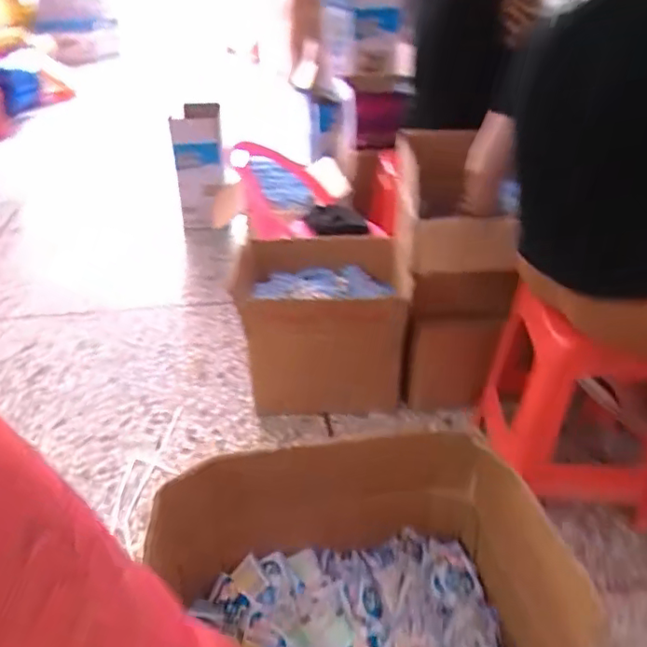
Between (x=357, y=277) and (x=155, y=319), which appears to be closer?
(x=357, y=277)

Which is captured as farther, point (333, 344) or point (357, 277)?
point (357, 277)

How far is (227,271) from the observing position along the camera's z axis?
2.168 metres

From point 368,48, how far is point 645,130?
3.641 ft

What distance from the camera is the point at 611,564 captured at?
1188 millimetres

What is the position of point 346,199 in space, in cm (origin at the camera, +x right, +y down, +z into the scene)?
(7.2, -39.4, 183.0)

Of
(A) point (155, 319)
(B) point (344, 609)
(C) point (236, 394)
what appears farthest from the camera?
(A) point (155, 319)

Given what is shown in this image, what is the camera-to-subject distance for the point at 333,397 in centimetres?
150.8

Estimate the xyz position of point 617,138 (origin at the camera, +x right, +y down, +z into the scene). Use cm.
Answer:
(55.2, -34.7, 108.4)

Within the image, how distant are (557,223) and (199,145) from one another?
125.3cm

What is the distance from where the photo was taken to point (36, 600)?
161 mm

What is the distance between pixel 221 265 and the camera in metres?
2.176

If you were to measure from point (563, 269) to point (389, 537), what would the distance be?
2.495 feet

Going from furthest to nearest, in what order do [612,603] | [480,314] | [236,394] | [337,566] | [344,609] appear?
[236,394]
[480,314]
[612,603]
[337,566]
[344,609]

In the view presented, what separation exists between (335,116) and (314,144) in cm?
26.3

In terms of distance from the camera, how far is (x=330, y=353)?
55.21 inches

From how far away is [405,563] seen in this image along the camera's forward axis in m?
0.973

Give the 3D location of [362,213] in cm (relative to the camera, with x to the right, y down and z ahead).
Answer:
(11.8, -33.6, 175.5)

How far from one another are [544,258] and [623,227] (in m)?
0.200

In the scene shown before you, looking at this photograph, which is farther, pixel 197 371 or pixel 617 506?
pixel 197 371

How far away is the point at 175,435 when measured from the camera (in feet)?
4.988

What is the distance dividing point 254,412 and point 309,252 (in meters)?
0.455

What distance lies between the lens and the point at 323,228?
1.834 m
